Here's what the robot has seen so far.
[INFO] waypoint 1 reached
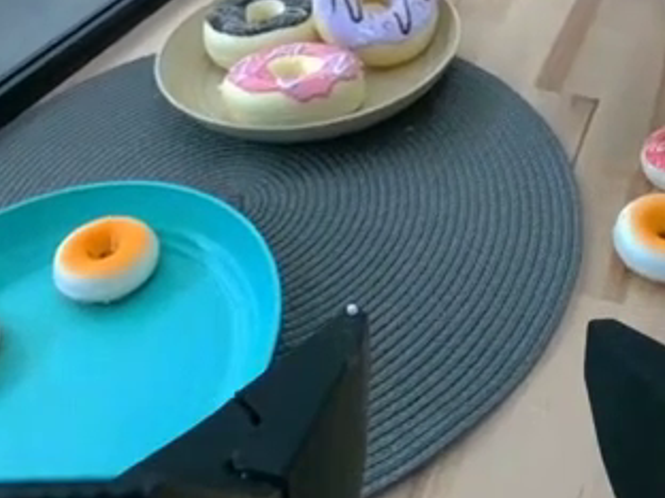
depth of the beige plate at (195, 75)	18.3 inches.
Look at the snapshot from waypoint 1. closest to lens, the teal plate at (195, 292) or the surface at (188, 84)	The teal plate at (195, 292).
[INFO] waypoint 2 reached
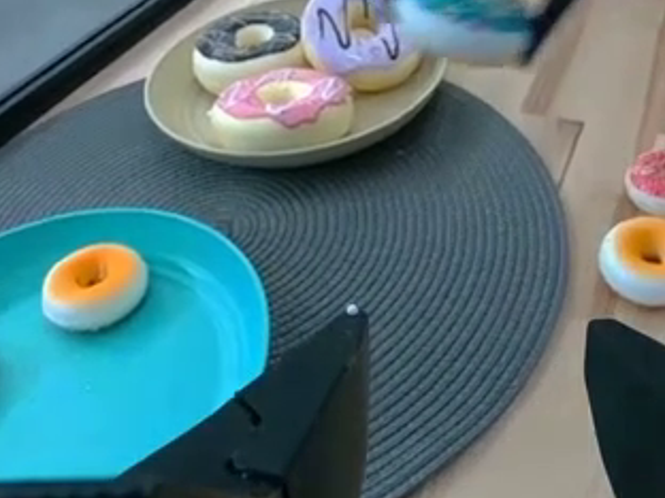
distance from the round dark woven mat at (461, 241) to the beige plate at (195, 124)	7.7 inches.
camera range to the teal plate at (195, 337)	13.1 inches.
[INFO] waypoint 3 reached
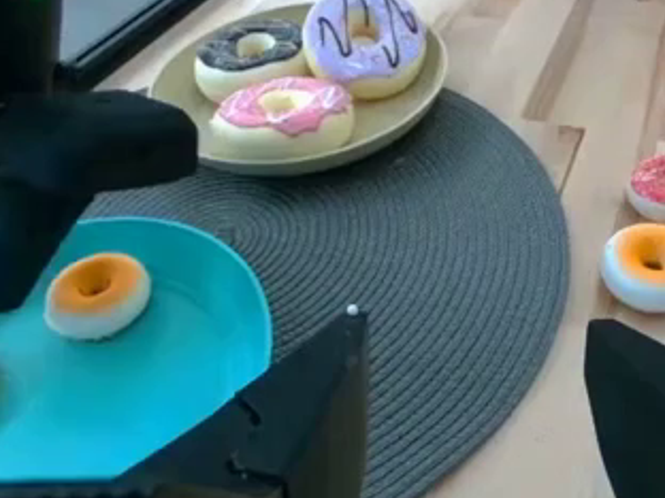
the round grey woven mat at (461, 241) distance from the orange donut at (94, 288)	7.2 inches.
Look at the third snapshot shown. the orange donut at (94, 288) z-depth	14.0 inches.
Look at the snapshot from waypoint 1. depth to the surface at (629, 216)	12.2 inches.
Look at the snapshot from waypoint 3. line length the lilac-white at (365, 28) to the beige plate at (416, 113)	3.6 inches.
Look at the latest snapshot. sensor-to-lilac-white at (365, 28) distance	18.1 inches.
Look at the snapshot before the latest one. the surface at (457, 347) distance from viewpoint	12.1 inches.
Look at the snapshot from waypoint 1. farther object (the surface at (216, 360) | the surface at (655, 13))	The surface at (655, 13).
